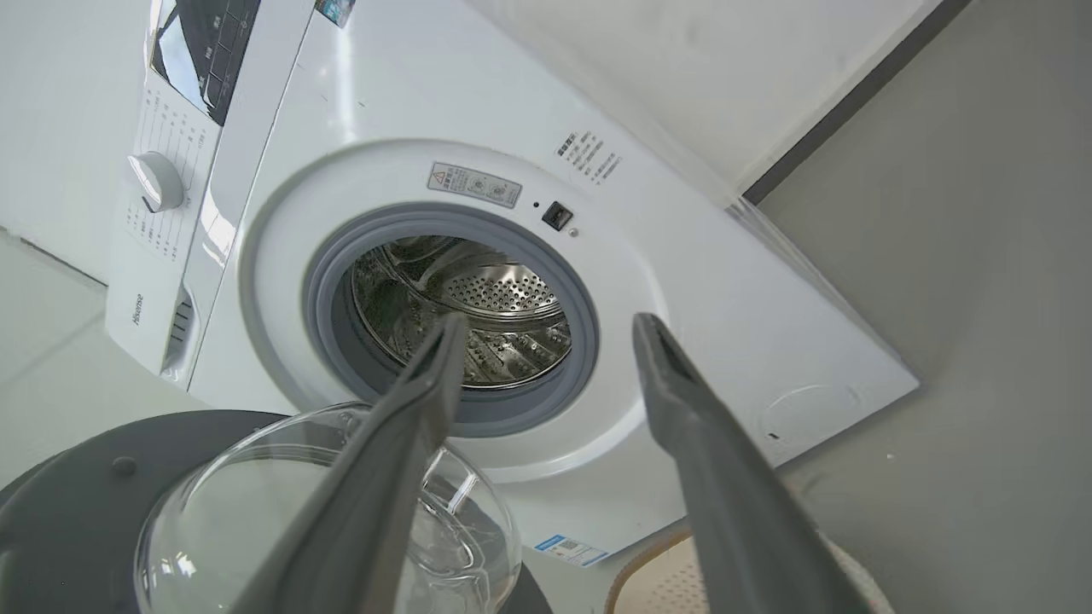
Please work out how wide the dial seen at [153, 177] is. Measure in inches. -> 1.6 inches
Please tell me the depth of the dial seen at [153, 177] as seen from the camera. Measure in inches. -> 15.0 inches
